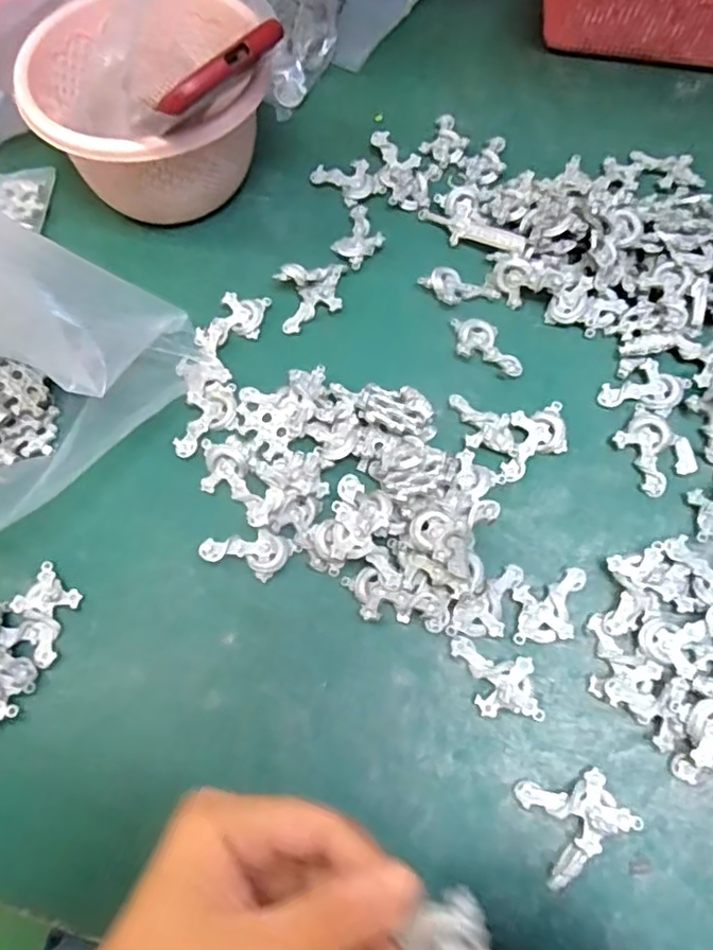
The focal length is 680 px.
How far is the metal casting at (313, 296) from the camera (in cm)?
42.1
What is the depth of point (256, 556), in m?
0.351
